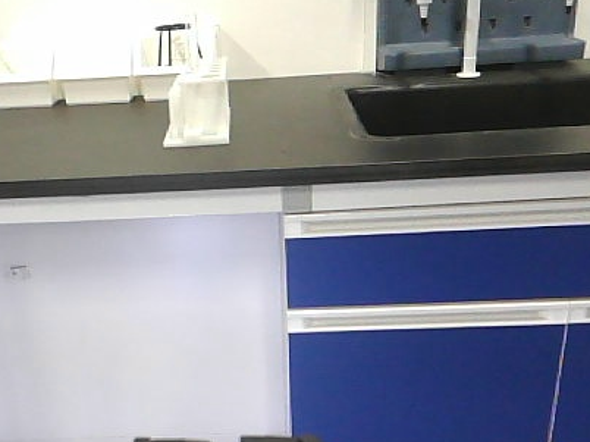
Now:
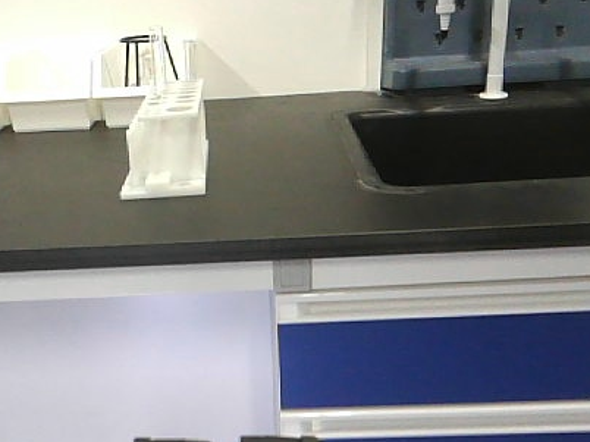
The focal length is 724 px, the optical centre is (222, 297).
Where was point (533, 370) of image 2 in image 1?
[482, 276]
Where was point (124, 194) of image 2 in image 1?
[165, 143]
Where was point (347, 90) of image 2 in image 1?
[347, 72]
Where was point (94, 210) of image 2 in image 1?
[140, 154]
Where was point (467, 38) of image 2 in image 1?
[449, 28]
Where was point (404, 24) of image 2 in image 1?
[395, 16]
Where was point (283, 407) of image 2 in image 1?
[289, 306]
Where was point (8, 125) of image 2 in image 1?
[61, 99]
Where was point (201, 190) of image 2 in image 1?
[226, 140]
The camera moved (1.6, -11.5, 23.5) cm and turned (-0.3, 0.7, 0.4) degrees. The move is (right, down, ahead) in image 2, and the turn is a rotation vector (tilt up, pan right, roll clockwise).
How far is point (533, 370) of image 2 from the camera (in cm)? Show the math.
In image 1: (482, 276)
Lens distortion: small
Without the rotation = (482, 276) rotated by (0.3, -0.7, -0.4) degrees = (472, 271)
Disparity in y = 271 − 370 = -99 px
Pixels from centre = 271 − 297 = -26 px
Depth = (focal length × move down − pixels from centre × move ahead) ÷ disparity = (724 × (-11.5) − (-26) × 23.5) ÷ (-99) = (-8326 − (-611)) ÷ (-99) = -7715 ÷ (-99) = 77.9 cm
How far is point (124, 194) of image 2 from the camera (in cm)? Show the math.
In image 1: (165, 143)
Lens distortion: small
Without the rotation = (165, 143) rotated by (0.3, -0.7, -0.4) degrees = (155, 139)
Disparity in y = 139 − 194 = -55 px
Pixels from centre = 139 − 297 = -158 px
Depth = (focal length × move down − pixels from centre × move ahead) ÷ disparity = (724 × (-11.5) − (-158) × 23.5) ÷ (-55) = (-8326 − (-3713)) ÷ (-55) = -4613 ÷ (-55) = 83.9 cm
